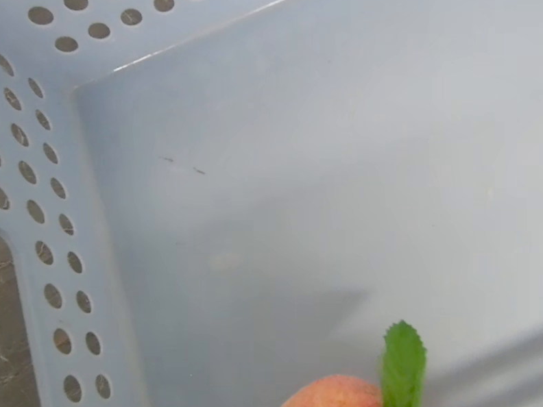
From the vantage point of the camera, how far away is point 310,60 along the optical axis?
0.210 m

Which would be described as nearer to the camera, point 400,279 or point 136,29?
point 400,279

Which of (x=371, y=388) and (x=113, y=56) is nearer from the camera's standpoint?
(x=371, y=388)

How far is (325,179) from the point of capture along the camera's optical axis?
0.192 metres

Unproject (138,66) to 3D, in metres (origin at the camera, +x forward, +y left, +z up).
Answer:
(0.228, 0.057, 0.057)

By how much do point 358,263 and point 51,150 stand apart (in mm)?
130

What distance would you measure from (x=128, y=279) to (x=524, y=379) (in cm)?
15.9

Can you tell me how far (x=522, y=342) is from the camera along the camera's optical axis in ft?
0.508

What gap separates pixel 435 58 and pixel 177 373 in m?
0.162

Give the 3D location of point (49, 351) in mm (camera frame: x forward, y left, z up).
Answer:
(150, 67, -44)

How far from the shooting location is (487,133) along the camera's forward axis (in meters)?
0.182

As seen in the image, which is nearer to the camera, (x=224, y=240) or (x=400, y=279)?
(x=400, y=279)

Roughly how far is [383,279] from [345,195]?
36 mm

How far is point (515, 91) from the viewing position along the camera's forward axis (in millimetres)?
185

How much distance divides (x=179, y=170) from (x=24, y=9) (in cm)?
7.6

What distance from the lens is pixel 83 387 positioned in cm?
15.6

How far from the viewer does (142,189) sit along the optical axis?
0.686 ft

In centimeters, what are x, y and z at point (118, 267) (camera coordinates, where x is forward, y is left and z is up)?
(20.0, 6.1, -2.6)

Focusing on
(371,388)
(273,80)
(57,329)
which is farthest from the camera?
(273,80)

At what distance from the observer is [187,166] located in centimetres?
20.8

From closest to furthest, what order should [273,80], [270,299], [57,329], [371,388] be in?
[371,388] → [57,329] → [270,299] → [273,80]

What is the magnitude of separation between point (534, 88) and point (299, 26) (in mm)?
105

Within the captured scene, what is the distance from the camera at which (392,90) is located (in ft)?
0.646
